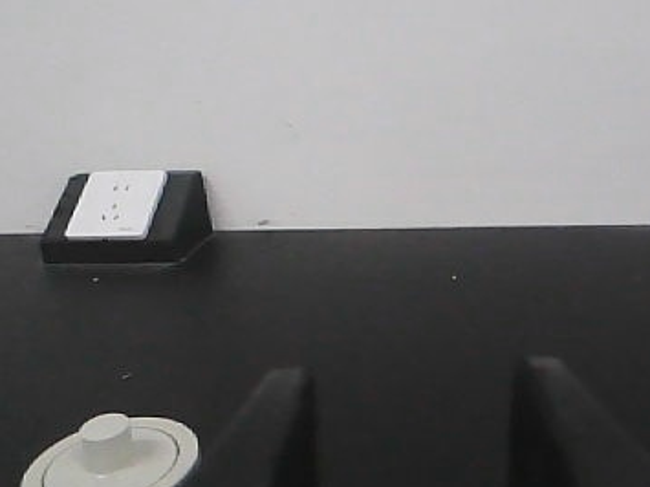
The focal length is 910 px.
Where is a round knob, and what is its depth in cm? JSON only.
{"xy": [107, 442], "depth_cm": 42.0}
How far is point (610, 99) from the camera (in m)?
0.853
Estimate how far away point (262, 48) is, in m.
0.899
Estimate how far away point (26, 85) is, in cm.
96.3
